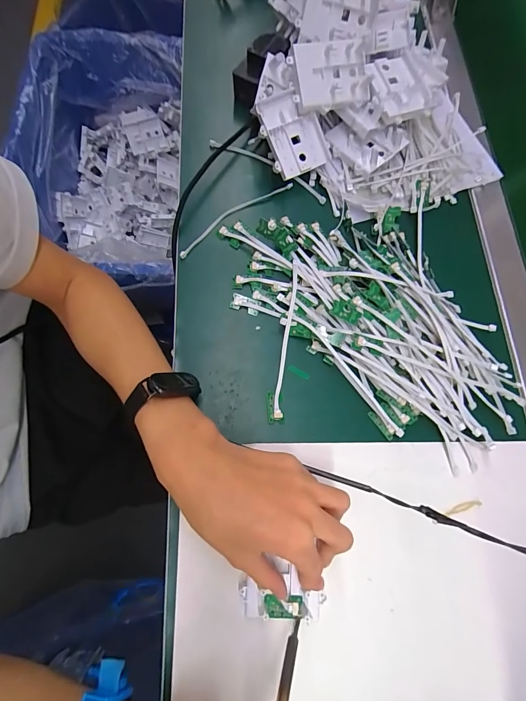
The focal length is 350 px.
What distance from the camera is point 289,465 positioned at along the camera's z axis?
0.27 metres

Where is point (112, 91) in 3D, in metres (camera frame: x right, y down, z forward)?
(-0.315, -0.541, 0.707)

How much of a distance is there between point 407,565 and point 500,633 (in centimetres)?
9.6

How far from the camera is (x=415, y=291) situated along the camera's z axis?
0.35 meters

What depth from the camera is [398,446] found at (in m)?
0.34

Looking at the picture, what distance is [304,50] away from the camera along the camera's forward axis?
13.59 inches

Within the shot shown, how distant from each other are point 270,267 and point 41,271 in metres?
0.21

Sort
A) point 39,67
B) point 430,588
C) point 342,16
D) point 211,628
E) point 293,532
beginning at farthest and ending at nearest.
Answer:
point 39,67, point 342,16, point 430,588, point 211,628, point 293,532

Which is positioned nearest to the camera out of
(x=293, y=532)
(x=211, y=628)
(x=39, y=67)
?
(x=293, y=532)

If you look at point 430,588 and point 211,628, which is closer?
point 211,628

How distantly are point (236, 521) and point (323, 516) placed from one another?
0.07 meters

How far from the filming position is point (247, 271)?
370 mm

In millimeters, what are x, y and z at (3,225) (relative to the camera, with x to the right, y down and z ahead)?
(-197, -95, 255)

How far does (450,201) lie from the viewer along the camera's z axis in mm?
410

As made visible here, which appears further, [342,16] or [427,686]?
[342,16]

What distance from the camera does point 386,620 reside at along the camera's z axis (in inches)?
11.87

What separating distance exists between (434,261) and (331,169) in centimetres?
17.7

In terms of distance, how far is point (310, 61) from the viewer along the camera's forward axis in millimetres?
347

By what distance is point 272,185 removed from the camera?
1.297 feet

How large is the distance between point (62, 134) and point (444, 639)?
38.75 inches

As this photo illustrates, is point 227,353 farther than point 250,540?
Yes

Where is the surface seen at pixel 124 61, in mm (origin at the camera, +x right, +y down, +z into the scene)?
(-273, -569, 666)

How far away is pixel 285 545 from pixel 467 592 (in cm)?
21.1
